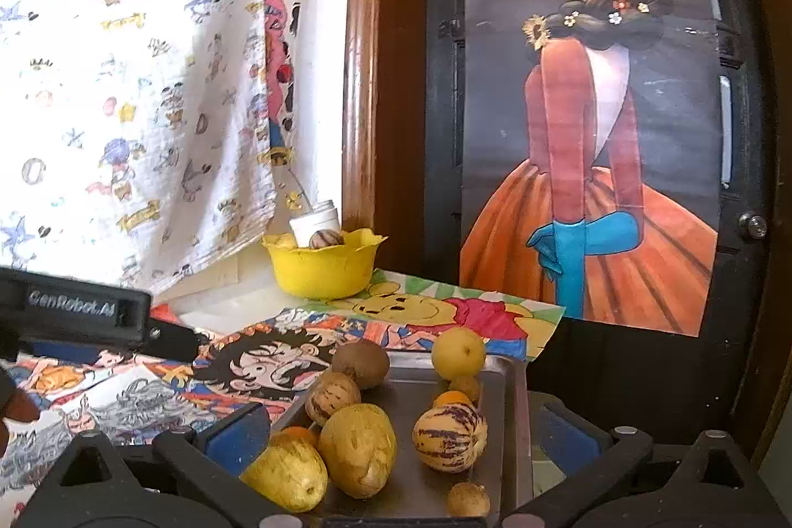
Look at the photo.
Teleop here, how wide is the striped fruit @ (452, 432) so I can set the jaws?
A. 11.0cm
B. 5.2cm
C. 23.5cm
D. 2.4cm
B
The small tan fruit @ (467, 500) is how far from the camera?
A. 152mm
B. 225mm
B
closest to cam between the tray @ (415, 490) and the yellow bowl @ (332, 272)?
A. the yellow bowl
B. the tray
B
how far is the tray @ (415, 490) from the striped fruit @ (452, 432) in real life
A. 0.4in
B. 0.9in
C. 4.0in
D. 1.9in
D
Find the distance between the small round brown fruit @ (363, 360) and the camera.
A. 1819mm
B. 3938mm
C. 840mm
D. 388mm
D
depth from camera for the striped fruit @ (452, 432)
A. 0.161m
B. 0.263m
B
